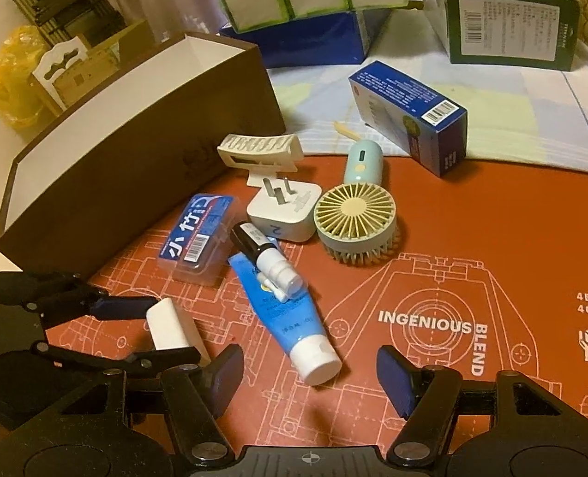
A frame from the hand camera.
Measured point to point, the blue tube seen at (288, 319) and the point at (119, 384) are 16 centimetres apart.
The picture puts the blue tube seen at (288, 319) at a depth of 23 centimetres.
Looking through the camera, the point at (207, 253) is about 28 centimetres away.
